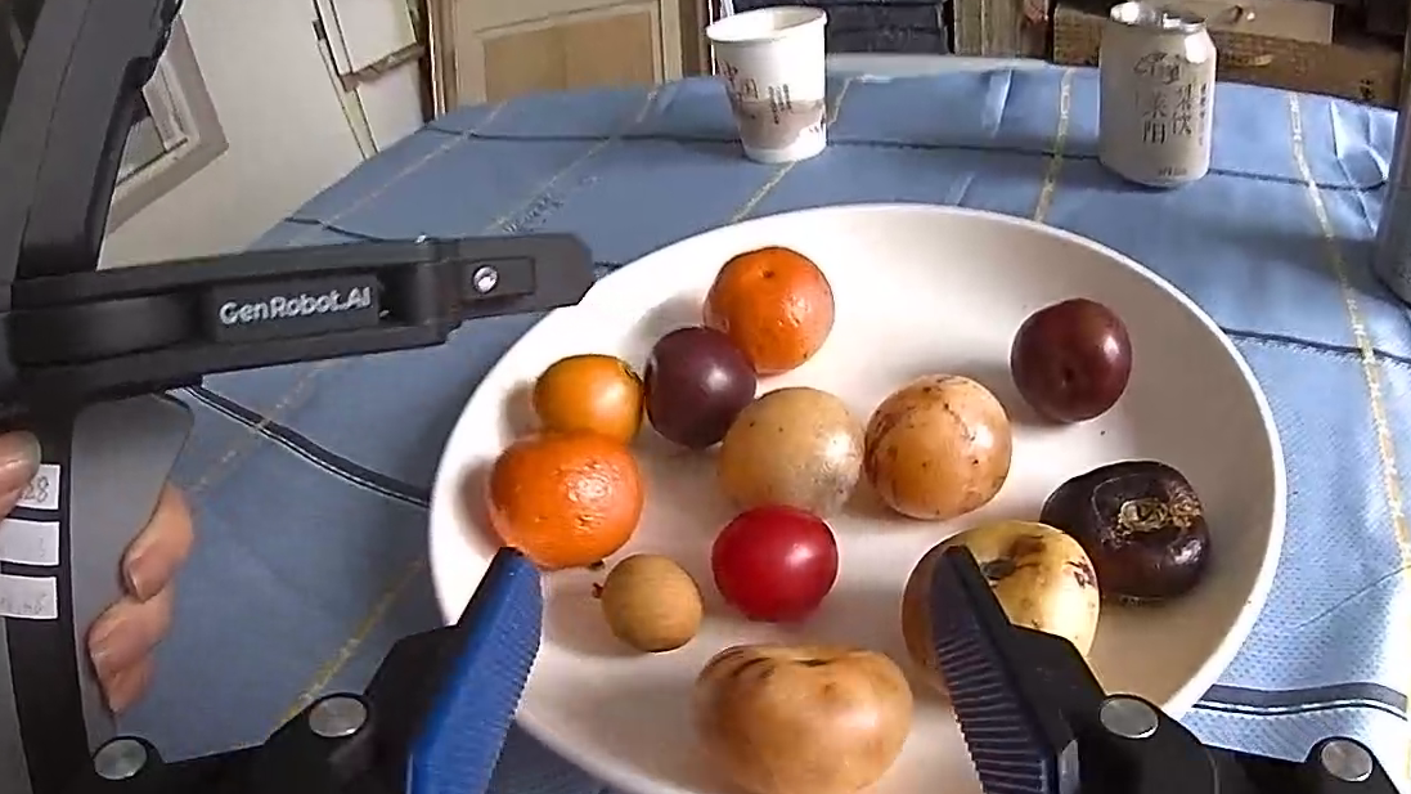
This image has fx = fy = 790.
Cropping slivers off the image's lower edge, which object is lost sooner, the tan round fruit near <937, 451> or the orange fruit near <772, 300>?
the tan round fruit
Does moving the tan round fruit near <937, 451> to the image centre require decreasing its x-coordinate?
yes
